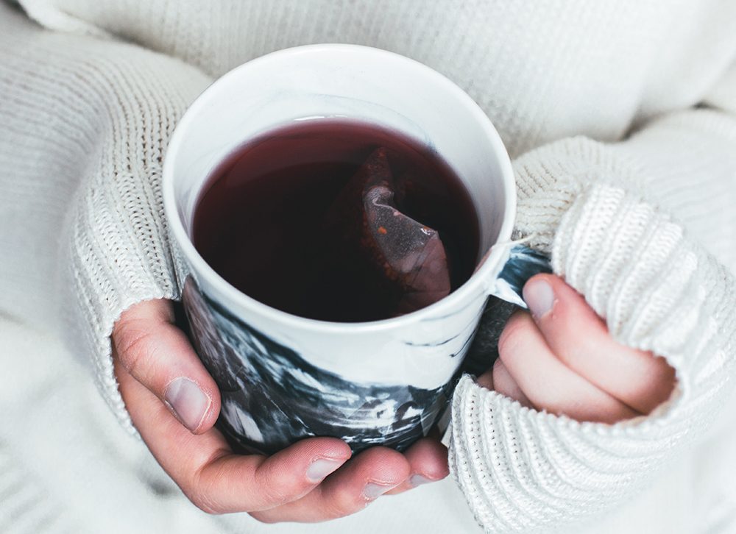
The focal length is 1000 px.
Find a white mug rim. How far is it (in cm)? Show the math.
Position in the image: (326, 326)
Edge pixels: (164, 193), (511, 223)
Span in pixels = sqrt((511 - 164)^2 + (223 - 193)^2) = 348 px
Real span ≈ 8.4 cm
Depth = focal length * real span / span in pixels = 1000 * 8.4 / 348 = 24.1 cm
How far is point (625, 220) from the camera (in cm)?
25.3
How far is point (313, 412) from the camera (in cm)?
26.6
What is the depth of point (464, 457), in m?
0.286
